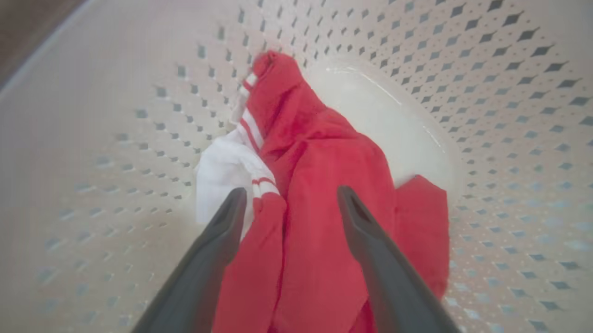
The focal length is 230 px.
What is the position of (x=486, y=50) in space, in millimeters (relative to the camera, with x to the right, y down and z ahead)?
(115, -77, 132)

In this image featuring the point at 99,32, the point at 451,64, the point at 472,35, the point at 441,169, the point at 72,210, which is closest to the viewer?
the point at 99,32

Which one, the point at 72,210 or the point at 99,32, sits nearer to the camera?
the point at 99,32

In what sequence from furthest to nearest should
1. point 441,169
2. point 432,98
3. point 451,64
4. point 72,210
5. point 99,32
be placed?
1. point 441,169
2. point 432,98
3. point 451,64
4. point 72,210
5. point 99,32

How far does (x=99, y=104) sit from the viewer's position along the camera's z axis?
0.10 metres

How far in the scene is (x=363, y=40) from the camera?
17.4 centimetres

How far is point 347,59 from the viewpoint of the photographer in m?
0.19

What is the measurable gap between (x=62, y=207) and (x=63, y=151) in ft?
0.10

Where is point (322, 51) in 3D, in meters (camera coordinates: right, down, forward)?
(0.021, -0.106, 0.191)

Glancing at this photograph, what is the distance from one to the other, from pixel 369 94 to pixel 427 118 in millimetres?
54

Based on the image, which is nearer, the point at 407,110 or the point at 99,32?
the point at 99,32

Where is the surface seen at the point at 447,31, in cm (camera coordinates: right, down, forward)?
(9.4, -9.1, 13.8)

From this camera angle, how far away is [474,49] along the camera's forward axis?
0.14 metres

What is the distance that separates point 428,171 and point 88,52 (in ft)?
0.79

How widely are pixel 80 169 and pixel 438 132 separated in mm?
244

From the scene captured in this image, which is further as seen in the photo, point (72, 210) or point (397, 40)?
point (397, 40)

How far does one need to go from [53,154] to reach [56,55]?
4.2 cm

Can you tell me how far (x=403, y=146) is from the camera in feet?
0.68

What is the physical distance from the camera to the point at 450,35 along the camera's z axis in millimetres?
139

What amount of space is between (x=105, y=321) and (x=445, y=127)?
270mm

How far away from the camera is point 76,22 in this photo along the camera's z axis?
0.233ft

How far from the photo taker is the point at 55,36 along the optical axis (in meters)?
0.07

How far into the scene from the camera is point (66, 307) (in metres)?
0.10
